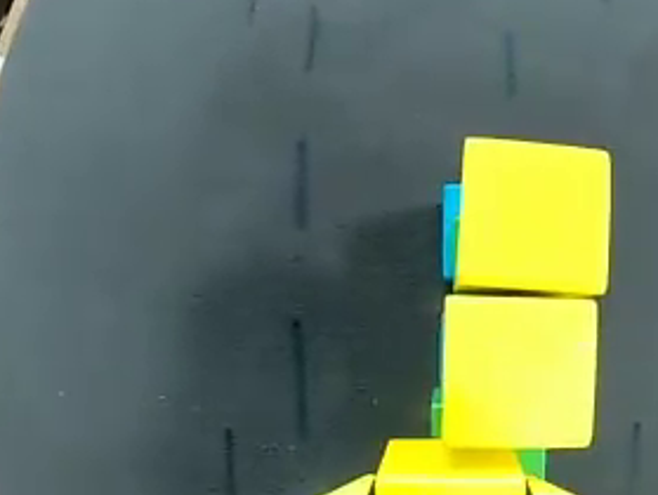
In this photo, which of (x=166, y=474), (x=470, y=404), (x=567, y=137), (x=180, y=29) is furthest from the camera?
(x=180, y=29)

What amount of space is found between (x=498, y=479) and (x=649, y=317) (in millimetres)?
114

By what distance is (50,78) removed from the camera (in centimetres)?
24.7

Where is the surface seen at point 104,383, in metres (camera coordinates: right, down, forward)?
(-0.108, 0.059, 0.210)

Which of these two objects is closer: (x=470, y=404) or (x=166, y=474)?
(x=470, y=404)

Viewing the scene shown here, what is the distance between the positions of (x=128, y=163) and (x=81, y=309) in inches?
2.80

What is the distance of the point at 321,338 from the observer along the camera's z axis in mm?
188

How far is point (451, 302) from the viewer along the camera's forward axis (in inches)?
3.62

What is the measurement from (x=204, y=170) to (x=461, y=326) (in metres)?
0.15

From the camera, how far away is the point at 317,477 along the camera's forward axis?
0.18 m

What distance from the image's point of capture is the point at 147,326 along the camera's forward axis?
20.8cm

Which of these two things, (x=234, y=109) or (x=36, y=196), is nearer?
(x=234, y=109)

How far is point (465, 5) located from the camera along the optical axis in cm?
19.3

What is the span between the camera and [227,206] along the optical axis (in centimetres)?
20.5

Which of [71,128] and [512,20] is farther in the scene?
[71,128]

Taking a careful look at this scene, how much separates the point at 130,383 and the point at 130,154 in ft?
0.34

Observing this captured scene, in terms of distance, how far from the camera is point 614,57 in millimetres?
175

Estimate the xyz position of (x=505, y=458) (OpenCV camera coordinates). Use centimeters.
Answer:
(3.8, 4.7, 9.8)

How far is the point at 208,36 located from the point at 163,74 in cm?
2.8

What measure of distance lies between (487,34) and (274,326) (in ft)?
0.49

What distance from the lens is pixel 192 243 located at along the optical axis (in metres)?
0.21

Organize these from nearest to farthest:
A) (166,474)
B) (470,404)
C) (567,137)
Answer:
(470,404)
(567,137)
(166,474)

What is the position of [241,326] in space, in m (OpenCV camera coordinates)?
(-0.036, 0.031, 0.196)
